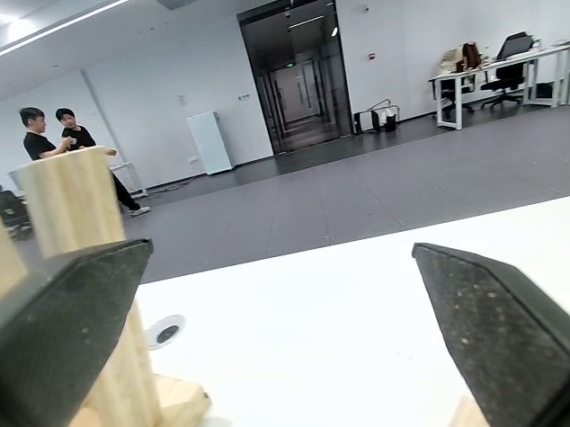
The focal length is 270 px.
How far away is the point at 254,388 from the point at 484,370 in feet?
0.752

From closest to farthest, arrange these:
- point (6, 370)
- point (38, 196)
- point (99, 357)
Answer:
point (6, 370)
point (99, 357)
point (38, 196)

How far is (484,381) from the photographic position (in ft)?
0.199

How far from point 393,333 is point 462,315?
217 millimetres

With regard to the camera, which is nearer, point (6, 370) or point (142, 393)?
point (6, 370)

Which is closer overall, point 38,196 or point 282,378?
point 38,196

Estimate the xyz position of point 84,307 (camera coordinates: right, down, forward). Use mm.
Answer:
(-46, 22, 62)

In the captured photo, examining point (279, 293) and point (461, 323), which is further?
point (279, 293)

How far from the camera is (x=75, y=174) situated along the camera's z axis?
15.6 cm

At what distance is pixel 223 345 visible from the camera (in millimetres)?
297

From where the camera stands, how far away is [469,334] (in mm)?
66

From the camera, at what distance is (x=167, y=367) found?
289 millimetres

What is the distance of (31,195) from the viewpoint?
15.2 centimetres

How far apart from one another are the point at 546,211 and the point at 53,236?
0.541 metres

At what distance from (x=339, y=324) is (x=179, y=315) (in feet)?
0.728

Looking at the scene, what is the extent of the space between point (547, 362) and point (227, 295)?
0.372m

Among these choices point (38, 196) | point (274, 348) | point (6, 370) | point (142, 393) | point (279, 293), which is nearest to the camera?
point (6, 370)

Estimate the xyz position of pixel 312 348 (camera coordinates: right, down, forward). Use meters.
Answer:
(0.027, 0.135, 0.265)

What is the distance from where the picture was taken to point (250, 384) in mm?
246

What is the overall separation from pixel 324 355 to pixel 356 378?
3.7 cm

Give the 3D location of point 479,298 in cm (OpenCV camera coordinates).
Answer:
(4.6, 2.0, 6.3)

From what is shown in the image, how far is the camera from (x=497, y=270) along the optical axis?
6.2cm

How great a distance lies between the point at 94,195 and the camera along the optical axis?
6.35 inches
